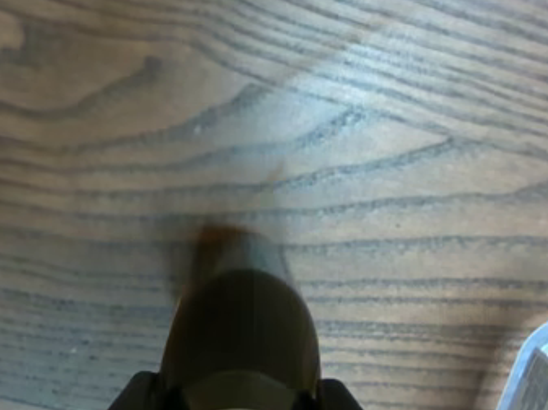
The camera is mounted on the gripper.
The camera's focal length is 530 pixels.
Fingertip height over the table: 7.6cm
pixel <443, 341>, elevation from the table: 0.0cm
